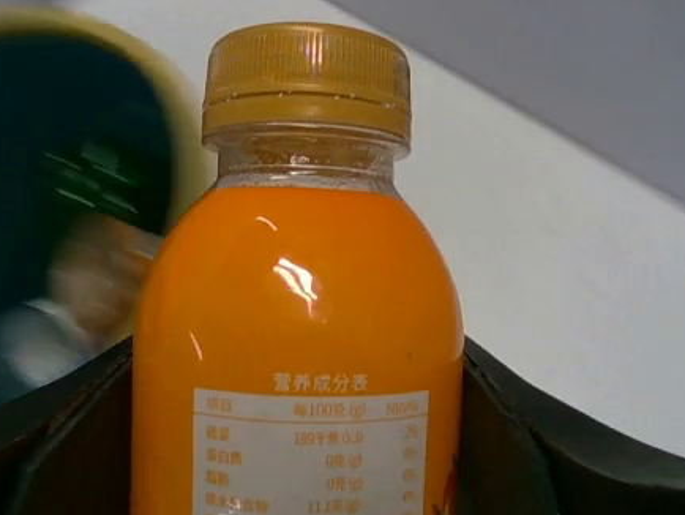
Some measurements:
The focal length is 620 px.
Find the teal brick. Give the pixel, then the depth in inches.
I don't see any teal brick in this image.
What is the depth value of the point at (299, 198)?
3.9 inches
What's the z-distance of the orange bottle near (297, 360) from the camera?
3.4 inches
